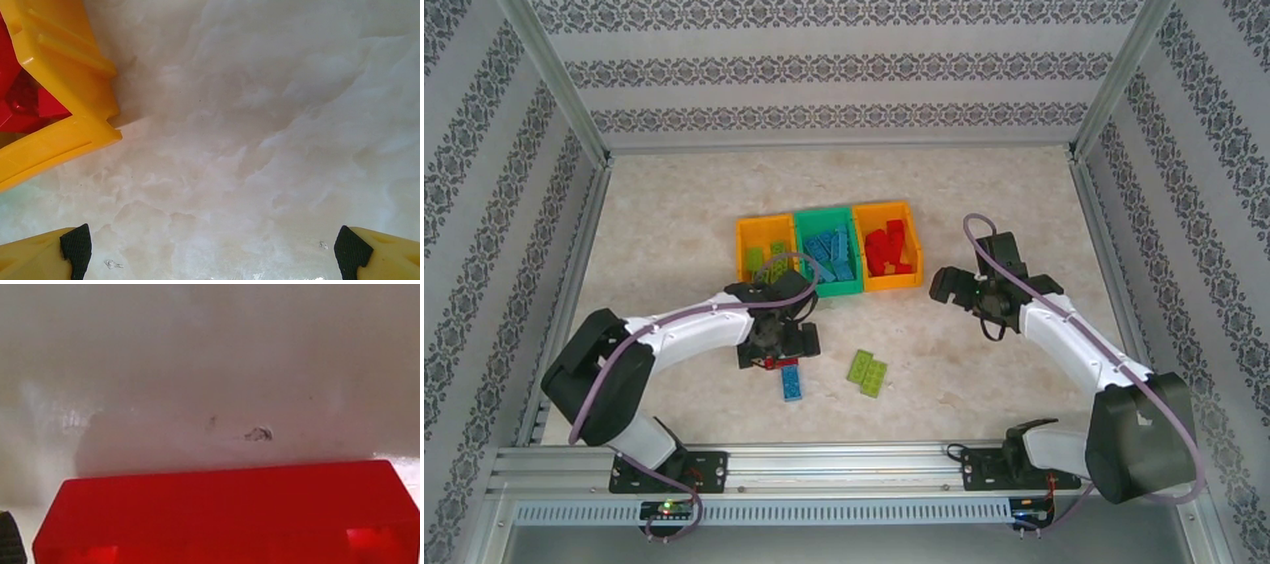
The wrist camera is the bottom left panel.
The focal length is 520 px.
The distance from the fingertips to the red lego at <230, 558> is 9mm.
